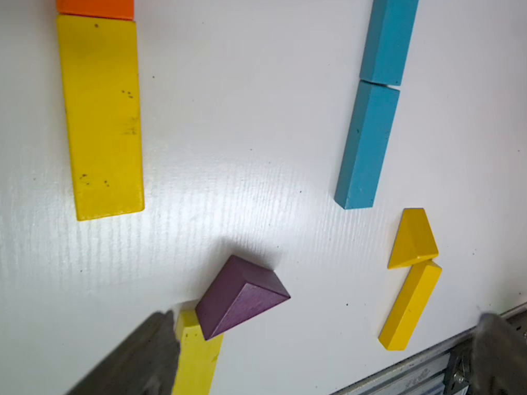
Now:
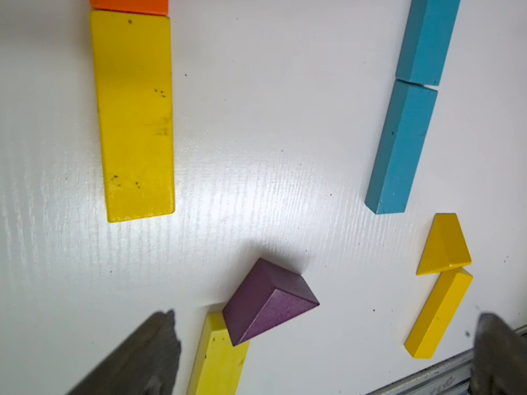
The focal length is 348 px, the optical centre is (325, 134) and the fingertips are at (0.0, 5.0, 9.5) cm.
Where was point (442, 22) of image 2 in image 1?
[401, 27]
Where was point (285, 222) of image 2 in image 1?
[256, 219]
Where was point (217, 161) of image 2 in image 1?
[186, 160]
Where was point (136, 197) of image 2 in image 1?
[105, 196]
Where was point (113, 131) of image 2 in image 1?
[82, 131]
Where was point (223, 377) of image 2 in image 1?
[196, 373]
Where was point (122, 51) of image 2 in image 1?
[89, 53]
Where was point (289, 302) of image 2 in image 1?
[260, 295]
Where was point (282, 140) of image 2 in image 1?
[251, 139]
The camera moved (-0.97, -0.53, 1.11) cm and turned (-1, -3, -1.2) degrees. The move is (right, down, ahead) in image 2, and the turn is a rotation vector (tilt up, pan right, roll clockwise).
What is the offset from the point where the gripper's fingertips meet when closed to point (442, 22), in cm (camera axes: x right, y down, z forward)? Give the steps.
Match in image 1: (401, 27)
Lens distortion: small
Corrected for the turn = (401, 27) rotated by (1, 3, 1.2) degrees = (423, 21)
Shift in x = 423 − 442 = -19 px
Pixels from centre = 423 − 325 = 98 px
Depth = (focal length × move right − pixels from centre × move ahead) / shift = (348 × (-0.97) − 98 × 1.11) / (-19) = (-337.56 − 108.78) / (-19) = -446.34 / (-19) = 23.5 cm
Right of the camera ≈ 7.9 cm
Down from the camera ≈ -7.1 cm
Offset = (right, down, depth) − fingertips = (7.9, -7.1, 23.5) − (0.0, 5.0, 9.5) = (7.9, -12.1, 14.0) cm
Between the fingers? no
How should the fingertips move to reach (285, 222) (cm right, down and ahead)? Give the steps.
Match in image 1: (256, 219)
Lens distortion: small
Corrected for the turn = (256, 219) rotated by (1, 3, 1.2) degrees = (273, 211)
Shift in x = 273 − 285 = -12 px
Pixels from centre = 273 − 325 = -52 px
Depth = (focal length × move right − pixels from centre × move ahead) / shift = (348 × (-0.97) − (-52) × 1.11) / (-12) = (-337.56 − (-57.72)) / (-12) = -279.84 / (-12) = 23.3 cm
Right of the camera ≈ -2.7 cm
Down from the camera ≈ 5.5 cm
Offset = (right, down, depth) − fingertips = (-2.7, 5.5, 23.3) − (0.0, 5.0, 9.5) = (-2.7, 0.5, 13.8) cm
Between the fingers? no
